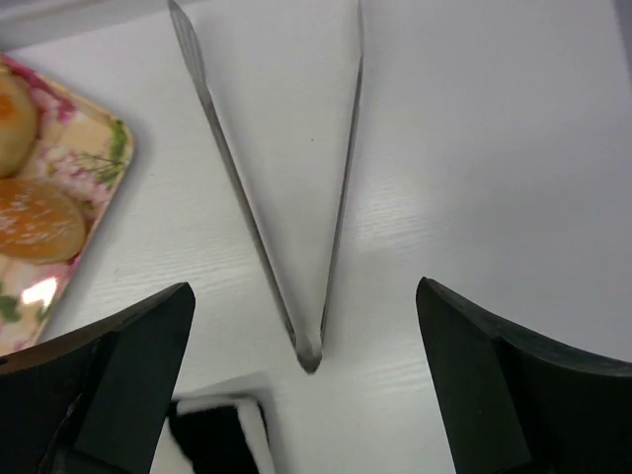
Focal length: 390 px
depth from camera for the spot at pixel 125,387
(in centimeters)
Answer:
About 9.8 centimeters
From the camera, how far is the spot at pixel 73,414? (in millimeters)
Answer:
About 77 millimeters
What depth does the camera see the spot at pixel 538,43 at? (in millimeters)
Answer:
About 290 millimeters
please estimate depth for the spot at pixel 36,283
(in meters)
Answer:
About 0.288 meters
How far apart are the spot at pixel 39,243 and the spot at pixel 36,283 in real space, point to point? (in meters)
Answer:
About 0.054 meters
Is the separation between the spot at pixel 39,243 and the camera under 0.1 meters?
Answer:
Nope
